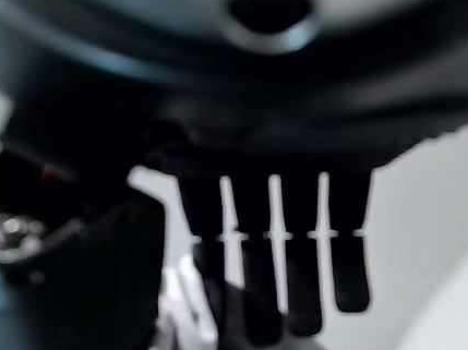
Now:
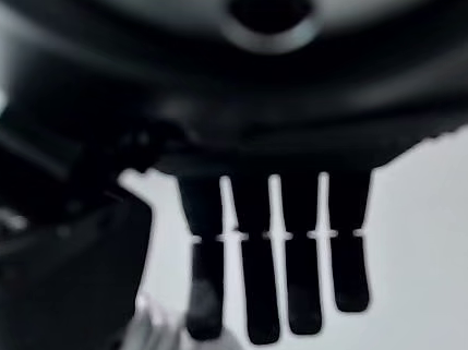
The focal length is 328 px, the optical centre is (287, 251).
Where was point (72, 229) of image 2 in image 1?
on the gripper
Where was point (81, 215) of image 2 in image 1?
on the gripper
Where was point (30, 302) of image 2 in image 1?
on the gripper
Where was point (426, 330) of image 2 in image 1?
hidden
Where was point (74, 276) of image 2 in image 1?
on the gripper
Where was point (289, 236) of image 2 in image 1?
on the gripper
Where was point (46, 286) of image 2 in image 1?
on the gripper
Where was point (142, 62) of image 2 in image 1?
on the gripper
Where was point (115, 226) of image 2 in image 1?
on the gripper
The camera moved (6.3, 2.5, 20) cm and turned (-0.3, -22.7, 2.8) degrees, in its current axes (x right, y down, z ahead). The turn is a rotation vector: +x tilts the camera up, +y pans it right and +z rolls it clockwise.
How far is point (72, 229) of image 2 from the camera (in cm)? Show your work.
Same point in image 1: it moves with the camera, so can't triangulate
Depth by eye ≈ 6.2 cm
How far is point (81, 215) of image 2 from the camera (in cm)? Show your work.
Same point in image 1: it moves with the camera, so can't triangulate
Depth by eye ≈ 6.3 cm
